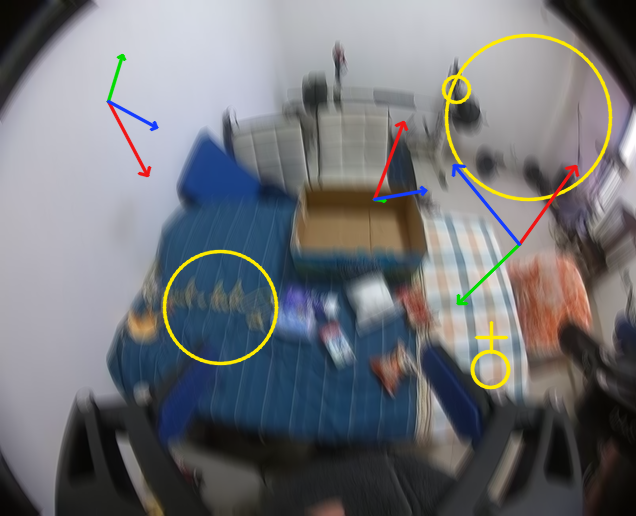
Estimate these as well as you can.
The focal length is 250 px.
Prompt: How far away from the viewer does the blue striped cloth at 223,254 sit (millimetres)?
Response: The depth is 717 mm.

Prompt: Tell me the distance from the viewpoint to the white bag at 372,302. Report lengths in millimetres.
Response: I'd say 579 mm.

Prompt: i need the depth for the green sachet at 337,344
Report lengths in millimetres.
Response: It's 553 mm away.

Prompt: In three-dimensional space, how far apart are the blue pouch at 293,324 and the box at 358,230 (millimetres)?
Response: Roughly 361 mm in a straight line.

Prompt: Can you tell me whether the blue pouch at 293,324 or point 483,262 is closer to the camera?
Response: Looks like the blue pouch at 293,324.

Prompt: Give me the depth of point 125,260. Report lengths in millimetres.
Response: Looks like 571 mm.

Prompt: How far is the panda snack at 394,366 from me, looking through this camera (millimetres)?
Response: That's 502 mm.

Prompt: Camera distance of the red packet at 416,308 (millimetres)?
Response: That's 587 mm.

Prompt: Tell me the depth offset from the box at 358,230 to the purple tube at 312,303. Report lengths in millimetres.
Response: Approximately -127 mm.

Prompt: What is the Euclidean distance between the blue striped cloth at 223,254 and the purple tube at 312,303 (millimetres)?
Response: It's about 322 mm.

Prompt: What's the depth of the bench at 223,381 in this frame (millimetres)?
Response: It's about 528 mm away.

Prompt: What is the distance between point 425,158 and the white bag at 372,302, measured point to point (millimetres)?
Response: Best guess: 2269 mm.

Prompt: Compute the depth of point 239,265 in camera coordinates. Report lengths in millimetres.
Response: Point 239,265 sits about 702 mm away.

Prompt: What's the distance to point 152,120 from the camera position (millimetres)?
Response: Roughly 548 mm.

